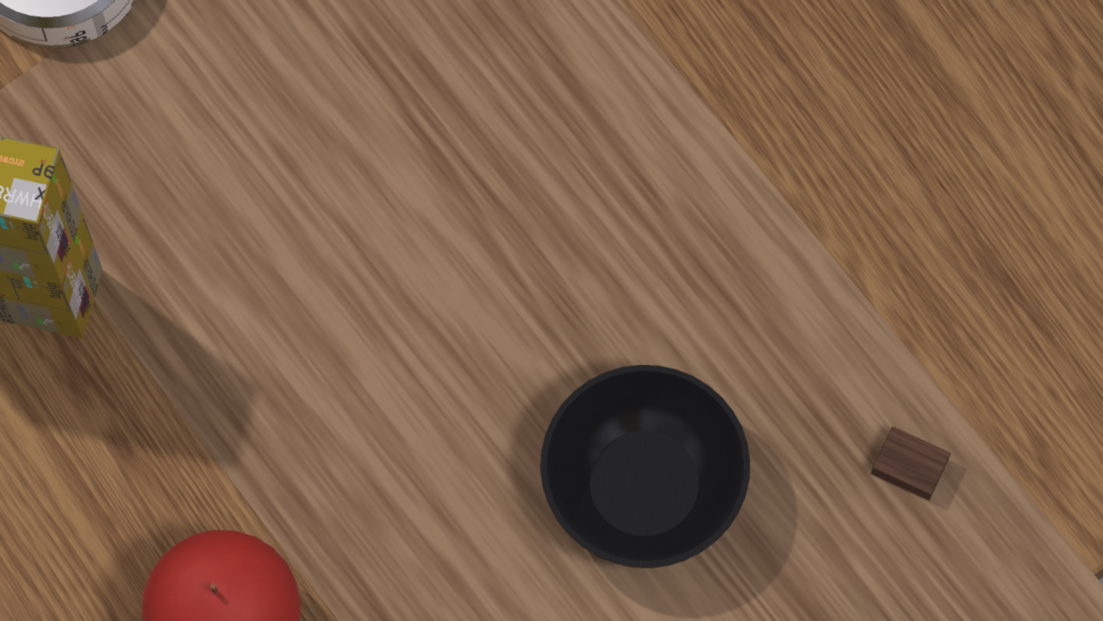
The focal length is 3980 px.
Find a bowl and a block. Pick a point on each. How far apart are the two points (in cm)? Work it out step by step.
Bowl: at (644, 466), depth ≈ 188.2 cm
Block: at (910, 463), depth ≈ 187.3 cm
Offset in the image plane ≈ 12.5 cm
Depth offset = 188.2 - 187.3 = 0.9 cm
Total distance = √(offset in the image plane² + depth offset²) = √(12.5² + 0.9²) = 12.5 cm
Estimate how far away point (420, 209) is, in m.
1.927
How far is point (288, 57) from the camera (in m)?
1.951
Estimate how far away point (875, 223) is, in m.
1.924
